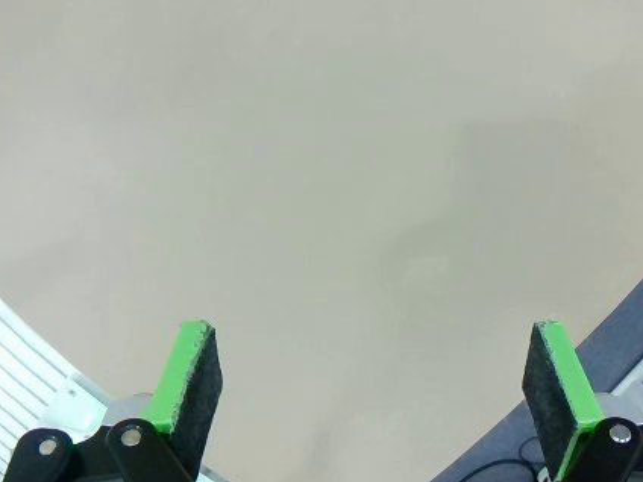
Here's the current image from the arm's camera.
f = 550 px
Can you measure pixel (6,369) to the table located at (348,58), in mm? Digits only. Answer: 538
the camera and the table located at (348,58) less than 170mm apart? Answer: No.
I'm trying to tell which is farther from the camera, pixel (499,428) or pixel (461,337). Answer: pixel (499,428)
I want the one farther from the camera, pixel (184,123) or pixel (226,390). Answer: pixel (226,390)
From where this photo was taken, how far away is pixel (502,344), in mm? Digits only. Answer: 413
